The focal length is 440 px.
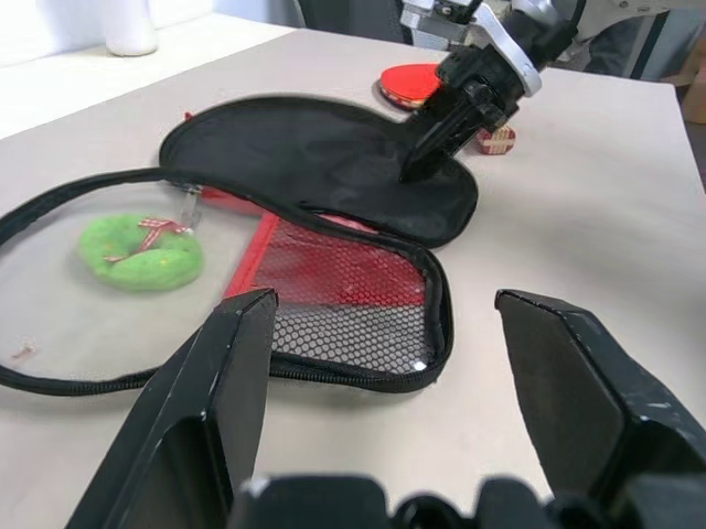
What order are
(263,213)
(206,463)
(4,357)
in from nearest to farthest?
(206,463)
(4,357)
(263,213)

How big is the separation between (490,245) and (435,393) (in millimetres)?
142

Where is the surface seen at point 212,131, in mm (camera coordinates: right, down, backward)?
(-138, -133, -425)

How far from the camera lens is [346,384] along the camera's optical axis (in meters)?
0.201

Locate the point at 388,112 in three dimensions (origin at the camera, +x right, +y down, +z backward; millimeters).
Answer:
(42, -181, -510)

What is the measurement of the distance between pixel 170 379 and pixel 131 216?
281 millimetres

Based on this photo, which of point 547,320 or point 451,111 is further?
point 451,111

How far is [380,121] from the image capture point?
45.7cm

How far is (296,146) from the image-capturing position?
0.411 metres

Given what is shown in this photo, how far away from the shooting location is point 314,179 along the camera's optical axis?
363 millimetres

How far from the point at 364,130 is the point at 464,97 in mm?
146

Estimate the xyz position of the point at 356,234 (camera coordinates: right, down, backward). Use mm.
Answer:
(2, -22, -295)

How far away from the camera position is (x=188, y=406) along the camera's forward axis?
6.1cm

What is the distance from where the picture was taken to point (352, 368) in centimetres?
20.5

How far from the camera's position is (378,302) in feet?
0.811

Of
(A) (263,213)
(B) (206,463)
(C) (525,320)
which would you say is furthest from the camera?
(A) (263,213)

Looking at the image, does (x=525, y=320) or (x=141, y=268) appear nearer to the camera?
(x=525, y=320)

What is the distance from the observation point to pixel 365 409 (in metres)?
0.205

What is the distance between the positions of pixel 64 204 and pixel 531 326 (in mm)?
349

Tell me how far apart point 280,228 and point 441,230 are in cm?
11.4

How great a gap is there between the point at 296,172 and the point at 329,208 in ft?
0.230

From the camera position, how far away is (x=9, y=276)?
0.266 meters

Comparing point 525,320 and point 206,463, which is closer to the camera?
point 206,463
